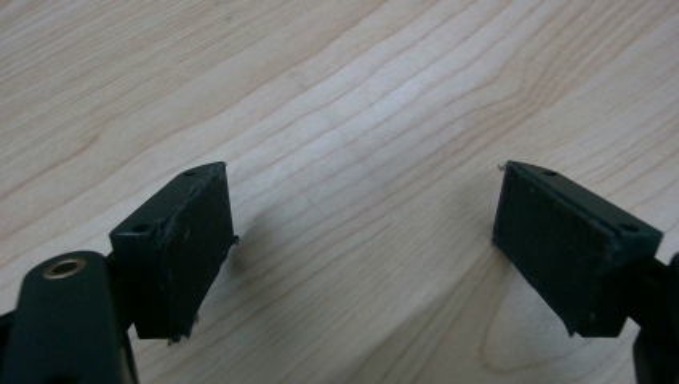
The camera is separated from the point at [311, 109] by 5 in.
Measured from the camera, the point at [396, 34] is 5 in away.
The point at [522, 84] is at a depth of 5 in.
The camera sees the point at [156, 66] at a depth of 5 in.
The depth of the point at [245, 37] is 5 in.
The estimated depth of the point at [26, 152] from the camera is 5 in.
The distance from the camera to the point at [361, 340] is 4 in.
